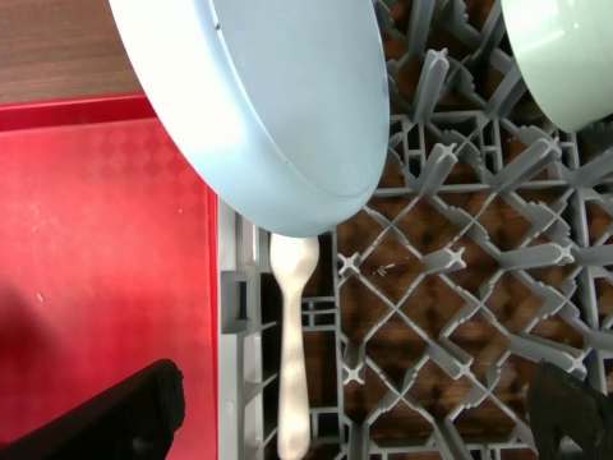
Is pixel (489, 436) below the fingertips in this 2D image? Yes.
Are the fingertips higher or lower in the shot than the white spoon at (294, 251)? In the shot, the fingertips appear lower than the white spoon at (294, 251).
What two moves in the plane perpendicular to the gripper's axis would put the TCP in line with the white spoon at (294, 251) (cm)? Move 3.6 centimetres left and 4.3 centimetres down.
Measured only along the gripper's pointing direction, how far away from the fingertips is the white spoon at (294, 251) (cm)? The white spoon at (294, 251): 14.6 centimetres.
